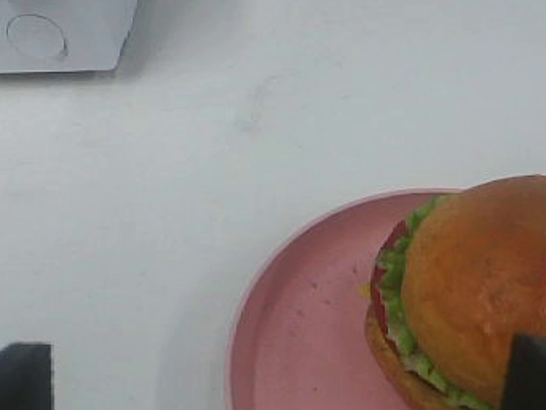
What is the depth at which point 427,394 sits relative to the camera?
342mm

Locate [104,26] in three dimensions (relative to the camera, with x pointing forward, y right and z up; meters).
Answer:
(0.497, -0.105, 0.112)

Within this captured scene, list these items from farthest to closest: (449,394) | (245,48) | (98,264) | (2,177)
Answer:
(245,48) > (2,177) > (98,264) > (449,394)

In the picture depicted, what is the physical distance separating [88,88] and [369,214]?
0.740ft

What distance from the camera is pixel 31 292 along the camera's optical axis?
437 mm

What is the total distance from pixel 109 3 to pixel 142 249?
0.162 metres

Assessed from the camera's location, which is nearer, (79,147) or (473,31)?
(79,147)

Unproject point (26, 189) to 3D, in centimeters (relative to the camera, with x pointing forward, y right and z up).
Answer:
(48.4, -14.9, 1.0)

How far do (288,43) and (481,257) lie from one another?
0.945 feet

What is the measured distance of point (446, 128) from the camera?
49.8 cm

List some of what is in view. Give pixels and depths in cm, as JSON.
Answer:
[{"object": "burger", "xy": [516, 294], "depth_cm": 30.3}]

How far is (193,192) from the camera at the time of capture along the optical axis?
47.5 cm

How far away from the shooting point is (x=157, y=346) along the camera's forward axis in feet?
1.345

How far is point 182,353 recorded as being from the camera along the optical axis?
407 millimetres

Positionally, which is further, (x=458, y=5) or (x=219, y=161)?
(x=458, y=5)

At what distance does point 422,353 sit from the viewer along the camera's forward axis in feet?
1.088

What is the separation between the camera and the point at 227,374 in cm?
37.1

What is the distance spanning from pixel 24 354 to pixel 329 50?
46.5 cm
